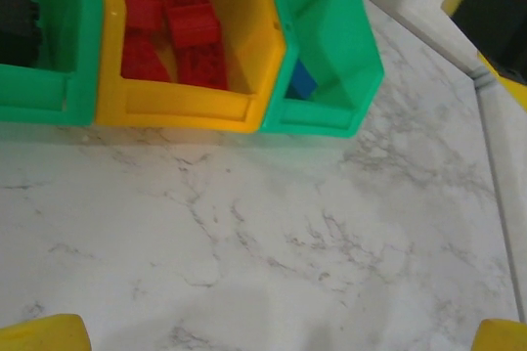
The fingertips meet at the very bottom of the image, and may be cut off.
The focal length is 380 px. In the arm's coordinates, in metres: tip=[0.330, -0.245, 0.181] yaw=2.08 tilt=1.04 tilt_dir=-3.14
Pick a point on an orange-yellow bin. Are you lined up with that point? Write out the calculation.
Orange-yellow bin: pixel (254, 45)
Where the gripper would land if lowered straight down: (94, 342)
Offset right in the picture ≈ 0.061 m
Offset up in the picture ≈ 0.208 m
Picture right, in the arm's axes = (cos(yaw), sin(yaw)) = (cos(2.08), sin(2.08)) = (-0.487, 0.873)
Picture up, in the arm's axes = (-sin(yaw), cos(yaw)) = (-0.873, -0.487)
Move = offset right · picture right + offset up · picture up = 0.061 · (-0.487, 0.873) + 0.208 · (-0.873, -0.487) = (-0.211, -0.048) m
New position = tip + move = (0.330, -0.245) + (-0.211, -0.048) = (0.119, -0.293) m
Length of the move = √((-0.211)² + (-0.048)²) = 0.216 m
Lined up (within 0.02 m)? 0.216 ≥ 0.02, so no
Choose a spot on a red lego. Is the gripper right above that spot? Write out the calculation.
Red lego: pixel (200, 63)
Where the gripper would land if lowered straight down: (94, 342)
Offset right in the picture ≈ 0.037 m
Offset up in the picture ≈ 0.202 m
Picture right, in the arm's axes = (cos(yaw), sin(yaw)) = (cos(2.08), sin(2.08)) = (-0.487, 0.873)
Picture up, in the arm's axes = (-sin(yaw), cos(yaw)) = (-0.873, -0.487)
Move = offset right · picture right + offset up · picture up = 0.037 · (-0.487, 0.873) + 0.202 · (-0.873, -0.487) = (-0.194, -0.066) m
New position = tip + move = (0.330, -0.245) + (-0.194, -0.066) = (0.136, -0.311) m
Length of the move = √((-0.194)² + (-0.066)²) = 0.205 m
Lined up (within 0.02 m)? 0.205 ≥ 0.02, so no
